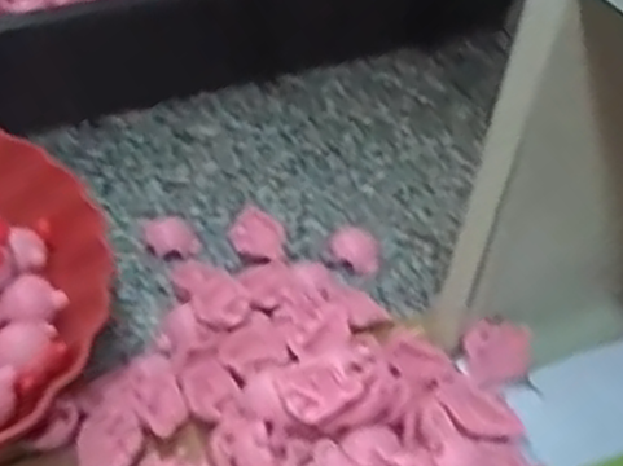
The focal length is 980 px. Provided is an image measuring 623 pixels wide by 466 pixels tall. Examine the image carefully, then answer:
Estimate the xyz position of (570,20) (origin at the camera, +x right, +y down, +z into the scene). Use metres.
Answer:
(0.094, -0.078, 0.361)

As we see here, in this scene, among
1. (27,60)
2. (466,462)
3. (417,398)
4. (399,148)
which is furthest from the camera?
(399,148)

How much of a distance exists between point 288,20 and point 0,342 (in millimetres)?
300

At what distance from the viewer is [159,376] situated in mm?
456

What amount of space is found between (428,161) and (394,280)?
4.04 inches

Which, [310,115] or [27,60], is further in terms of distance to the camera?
[310,115]

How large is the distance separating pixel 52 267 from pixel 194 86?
204 mm

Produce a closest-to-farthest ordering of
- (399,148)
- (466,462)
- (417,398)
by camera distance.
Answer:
(466,462), (417,398), (399,148)

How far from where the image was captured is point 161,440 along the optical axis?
430 mm

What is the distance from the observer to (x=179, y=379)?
45.5 cm

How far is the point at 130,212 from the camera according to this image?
55.2 centimetres

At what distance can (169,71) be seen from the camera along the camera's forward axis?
24.77 inches

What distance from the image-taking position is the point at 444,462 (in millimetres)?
395

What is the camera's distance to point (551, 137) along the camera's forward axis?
40.3cm

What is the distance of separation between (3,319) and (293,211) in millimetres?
185

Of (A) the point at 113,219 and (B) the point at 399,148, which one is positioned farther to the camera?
(B) the point at 399,148

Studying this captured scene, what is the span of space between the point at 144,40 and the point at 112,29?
0.032 m

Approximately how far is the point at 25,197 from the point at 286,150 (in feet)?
0.547

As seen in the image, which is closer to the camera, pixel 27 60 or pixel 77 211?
pixel 77 211

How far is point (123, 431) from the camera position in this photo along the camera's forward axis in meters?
0.428

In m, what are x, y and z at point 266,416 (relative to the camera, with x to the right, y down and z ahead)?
(-0.020, 0.079, 0.428)

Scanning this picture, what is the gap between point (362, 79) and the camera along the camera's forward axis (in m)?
0.660

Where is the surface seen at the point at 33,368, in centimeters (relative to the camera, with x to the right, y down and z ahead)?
(-12.7, 6.2, 44.2)
